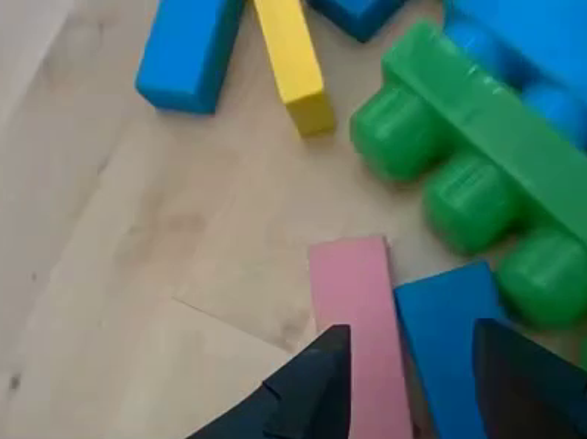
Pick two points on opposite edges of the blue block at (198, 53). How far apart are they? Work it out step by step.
Actual size ≈ 2.7 cm
Edge pixels: (149, 39), (227, 61)
Size in pixels = sqrt((227 - 149)^2 + (61 - 39)^2) = 81 px
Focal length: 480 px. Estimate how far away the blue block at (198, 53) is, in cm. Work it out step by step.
Depth = focal length * actual size / size in pixels = 480 * 2.7 / 81 = 16.0 cm
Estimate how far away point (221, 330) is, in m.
0.159
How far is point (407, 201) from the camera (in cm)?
16.1
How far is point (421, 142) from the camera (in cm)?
13.9
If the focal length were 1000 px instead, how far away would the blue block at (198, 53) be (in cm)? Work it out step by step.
Depth = focal length * actual size / size in pixels = 1000 * 2.7 / 81 = 33.3 cm
